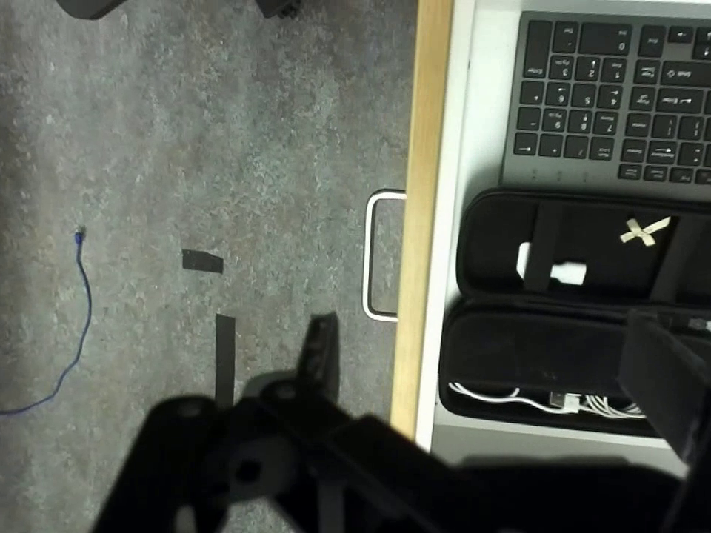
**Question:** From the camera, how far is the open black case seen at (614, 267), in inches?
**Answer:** It's 16.6 in away.

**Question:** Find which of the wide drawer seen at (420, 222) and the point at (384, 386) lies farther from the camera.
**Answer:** Looks like the point at (384, 386).

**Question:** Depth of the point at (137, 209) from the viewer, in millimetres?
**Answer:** I'd say 1274 mm.

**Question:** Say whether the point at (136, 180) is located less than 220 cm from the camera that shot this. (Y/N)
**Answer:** Y

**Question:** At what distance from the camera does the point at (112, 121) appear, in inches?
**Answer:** The camera is 47.5 in from the point at (112, 121).

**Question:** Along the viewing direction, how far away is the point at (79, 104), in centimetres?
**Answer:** Estimated at 120.3 cm.

